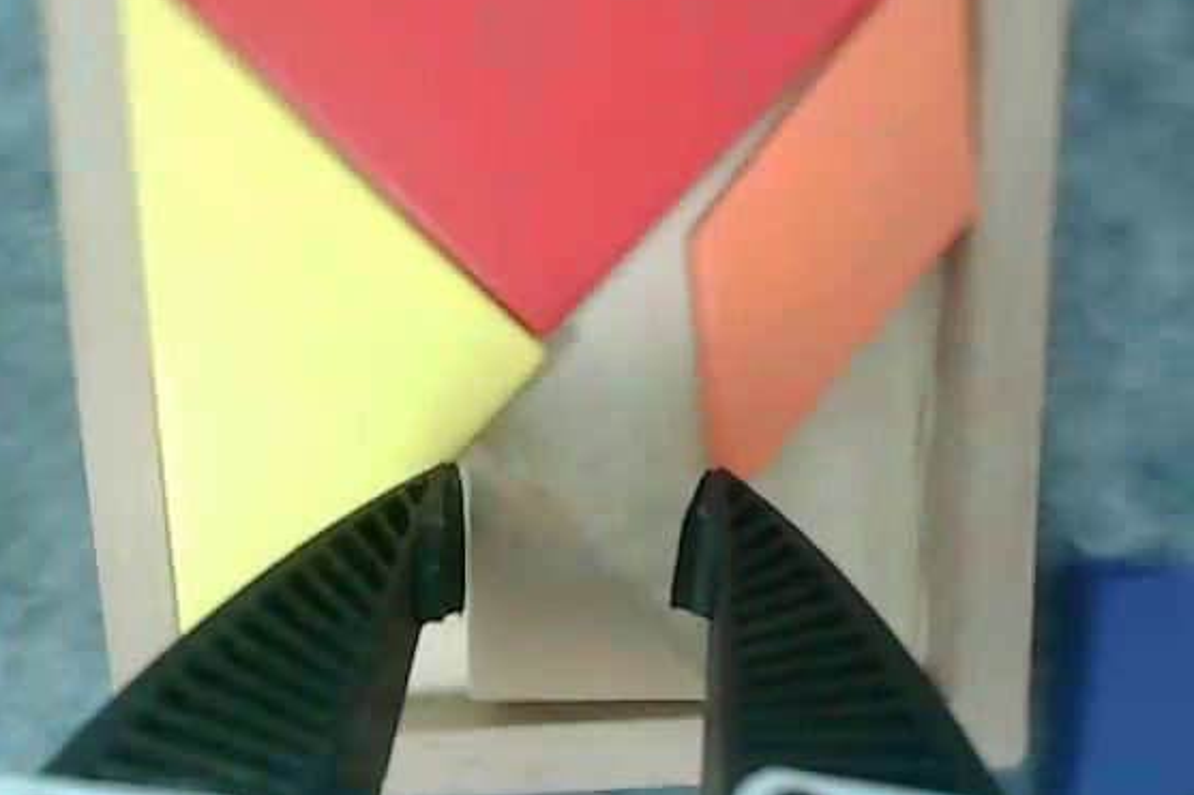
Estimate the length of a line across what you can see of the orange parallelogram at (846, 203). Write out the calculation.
Real size: about 2.8 cm
Edge pixels: (765, 139), (924, 266)
Size in pixels = sqrt((924 - 765)^2 + (266 - 139)^2) = 203 px
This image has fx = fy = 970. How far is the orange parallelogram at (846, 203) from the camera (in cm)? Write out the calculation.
Depth = focal length * real size / size in pixels = 970 * 2.8 / 203 = 13.4 cm
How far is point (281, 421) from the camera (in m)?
0.138
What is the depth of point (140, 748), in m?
0.079
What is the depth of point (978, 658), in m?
0.140
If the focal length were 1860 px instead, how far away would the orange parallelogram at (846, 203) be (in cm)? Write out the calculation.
Depth = focal length * real size / size in pixels = 1860 * 2.8 / 203 = 25.7 cm
